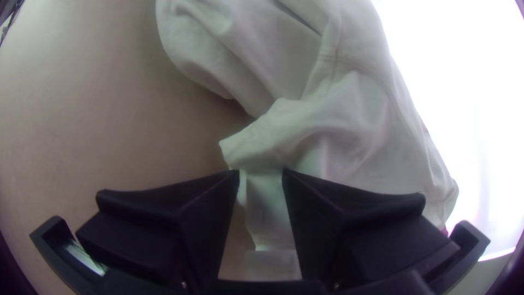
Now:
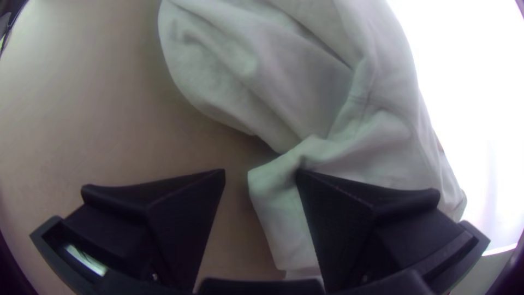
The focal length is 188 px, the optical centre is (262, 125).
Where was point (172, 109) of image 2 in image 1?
[159, 74]
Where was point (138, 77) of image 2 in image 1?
[133, 47]
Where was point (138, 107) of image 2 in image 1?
[129, 71]
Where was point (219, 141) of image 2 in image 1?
[198, 105]
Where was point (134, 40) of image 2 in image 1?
[133, 17]
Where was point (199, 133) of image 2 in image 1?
[181, 96]
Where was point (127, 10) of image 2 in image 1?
out of view
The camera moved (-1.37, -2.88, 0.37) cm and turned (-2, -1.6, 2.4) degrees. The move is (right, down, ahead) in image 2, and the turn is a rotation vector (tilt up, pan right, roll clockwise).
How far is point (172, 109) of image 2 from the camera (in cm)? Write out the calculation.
Same point in image 1: (159, 74)
Lens distortion: too large to triangulate
Depth ≈ 12.3 cm
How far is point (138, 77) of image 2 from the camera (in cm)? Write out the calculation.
Same point in image 1: (133, 47)
Lens distortion: too large to triangulate
Depth ≈ 11.9 cm
